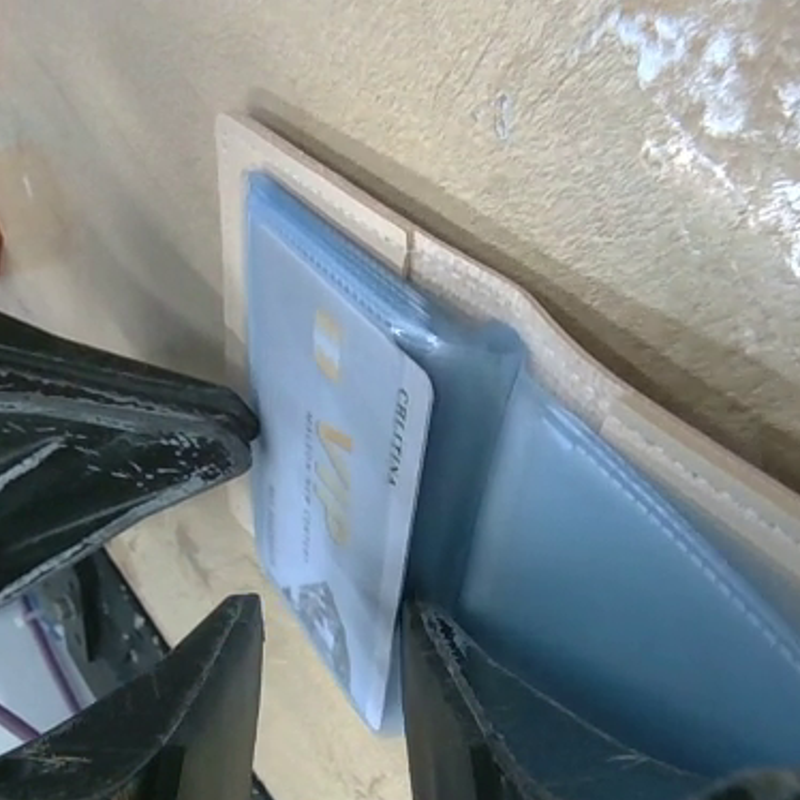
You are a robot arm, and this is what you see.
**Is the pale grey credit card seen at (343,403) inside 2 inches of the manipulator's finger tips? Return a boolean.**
True

